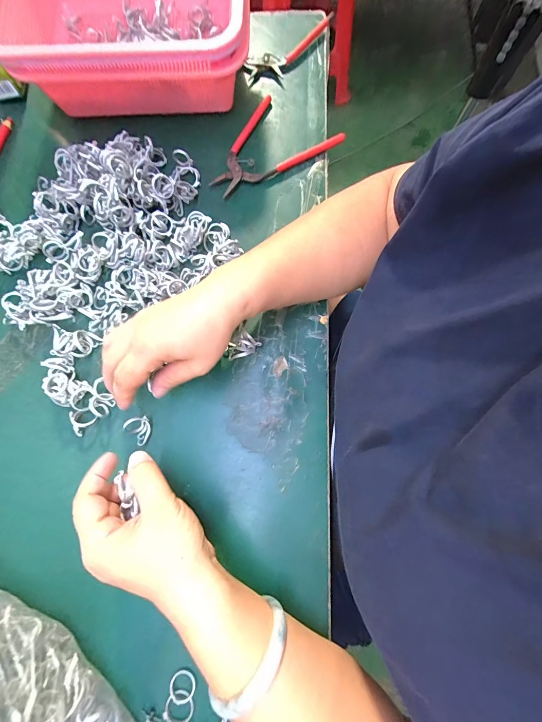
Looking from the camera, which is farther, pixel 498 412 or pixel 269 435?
pixel 269 435

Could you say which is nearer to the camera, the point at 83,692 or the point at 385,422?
the point at 385,422

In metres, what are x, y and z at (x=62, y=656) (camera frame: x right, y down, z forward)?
(-0.164, 0.233, 0.246)

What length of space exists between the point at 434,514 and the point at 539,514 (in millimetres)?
41

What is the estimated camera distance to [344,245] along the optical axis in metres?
0.278

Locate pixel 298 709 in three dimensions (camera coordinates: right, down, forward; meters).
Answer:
(0.018, 0.223, 0.199)

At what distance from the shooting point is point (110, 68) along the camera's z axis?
0.322 meters

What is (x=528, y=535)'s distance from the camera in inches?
5.11

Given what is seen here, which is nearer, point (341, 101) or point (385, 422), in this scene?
point (385, 422)

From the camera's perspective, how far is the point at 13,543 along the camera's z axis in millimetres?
280

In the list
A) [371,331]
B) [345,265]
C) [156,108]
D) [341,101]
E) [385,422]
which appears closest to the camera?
[385,422]

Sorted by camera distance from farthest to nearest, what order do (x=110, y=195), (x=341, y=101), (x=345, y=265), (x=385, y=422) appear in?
1. (x=341, y=101)
2. (x=110, y=195)
3. (x=345, y=265)
4. (x=385, y=422)

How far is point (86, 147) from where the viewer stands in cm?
36.3

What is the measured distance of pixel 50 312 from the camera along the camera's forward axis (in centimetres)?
32.4

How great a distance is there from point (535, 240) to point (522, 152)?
0.040 metres

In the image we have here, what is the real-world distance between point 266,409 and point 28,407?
24.2 centimetres

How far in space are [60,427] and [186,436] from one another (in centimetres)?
12.9

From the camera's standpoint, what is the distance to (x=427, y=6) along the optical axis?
1.223m

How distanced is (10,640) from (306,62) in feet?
2.194

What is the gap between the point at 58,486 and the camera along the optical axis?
0.963ft

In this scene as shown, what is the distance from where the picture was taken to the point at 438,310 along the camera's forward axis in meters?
0.179

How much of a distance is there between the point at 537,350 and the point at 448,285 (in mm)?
56

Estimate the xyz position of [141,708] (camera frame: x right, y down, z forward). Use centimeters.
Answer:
(-10.4, 27.9, 25.0)
